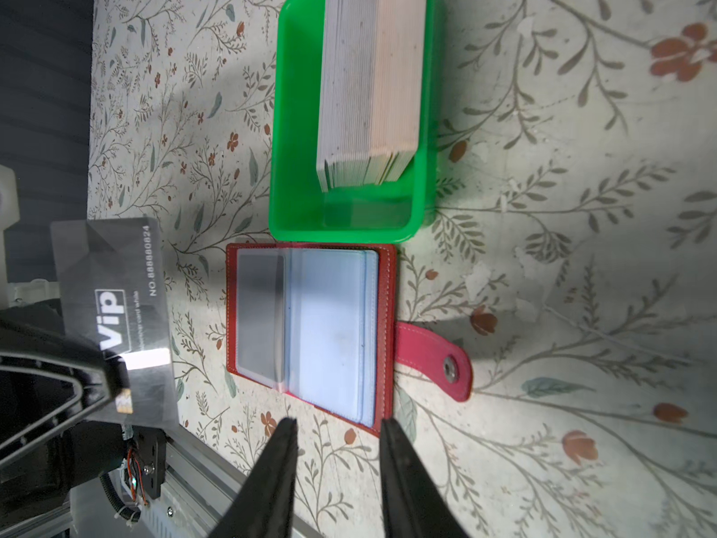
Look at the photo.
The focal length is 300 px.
Q1. Pixel x=519, y=396: less than 6 centimeters from camera? True or false?
A1. False.

Q2. So how far away from us is pixel x=319, y=367 in this picture?
A2. Approx. 19.6 centimeters.

Q3. Taking pixel x=465, y=171 as the closer one, how much farther is pixel x=339, y=322?
A3. Approx. 3.2 centimeters.

